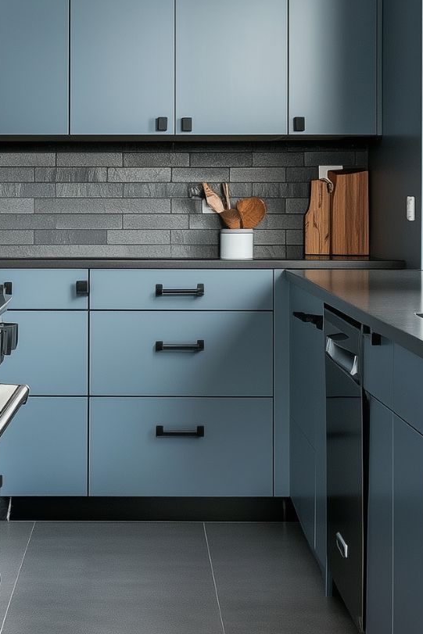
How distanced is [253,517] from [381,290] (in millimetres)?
1292

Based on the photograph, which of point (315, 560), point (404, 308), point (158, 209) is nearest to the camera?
point (404, 308)

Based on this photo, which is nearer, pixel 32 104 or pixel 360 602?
pixel 360 602

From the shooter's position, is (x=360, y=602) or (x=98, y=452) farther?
(x=98, y=452)

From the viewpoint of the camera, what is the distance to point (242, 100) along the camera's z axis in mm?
3855

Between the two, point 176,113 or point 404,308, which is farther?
point 176,113

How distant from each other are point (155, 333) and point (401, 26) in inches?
52.6

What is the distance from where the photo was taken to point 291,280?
357 cm

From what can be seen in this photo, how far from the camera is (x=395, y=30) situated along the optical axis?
365 centimetres

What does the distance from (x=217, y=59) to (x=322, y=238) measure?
0.81 meters

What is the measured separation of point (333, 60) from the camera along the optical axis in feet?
12.6

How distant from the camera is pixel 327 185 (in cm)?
413

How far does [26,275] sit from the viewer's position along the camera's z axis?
3.60 metres

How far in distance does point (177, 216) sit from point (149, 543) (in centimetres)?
133

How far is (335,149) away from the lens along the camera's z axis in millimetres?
4198

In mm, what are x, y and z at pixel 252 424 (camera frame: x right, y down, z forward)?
(140, 361, 3717)

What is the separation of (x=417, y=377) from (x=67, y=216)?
2.50m

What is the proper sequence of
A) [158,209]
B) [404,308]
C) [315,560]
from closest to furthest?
[404,308] < [315,560] < [158,209]

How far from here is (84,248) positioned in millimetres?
4180

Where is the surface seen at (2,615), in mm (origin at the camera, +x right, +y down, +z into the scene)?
(-548, 776, 2874)

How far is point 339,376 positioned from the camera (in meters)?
2.67

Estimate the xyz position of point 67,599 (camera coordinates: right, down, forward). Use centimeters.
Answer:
(-39, 76, 298)

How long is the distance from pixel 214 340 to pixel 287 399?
0.32m
